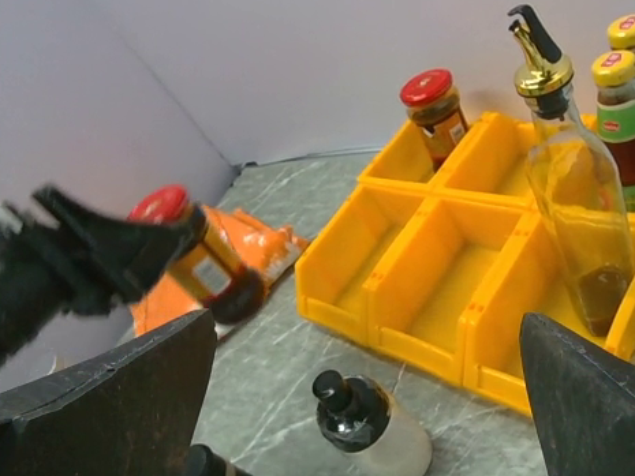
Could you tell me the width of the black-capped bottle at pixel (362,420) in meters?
The breadth of the black-capped bottle at pixel (362,420) is about 0.058 m.
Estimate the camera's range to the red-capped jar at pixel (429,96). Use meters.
Relative to the camera, the red-capped jar at pixel (429,96) sits at a depth of 0.615 m.
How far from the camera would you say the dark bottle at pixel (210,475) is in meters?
The estimated depth of the dark bottle at pixel (210,475) from the camera is 0.459 m.
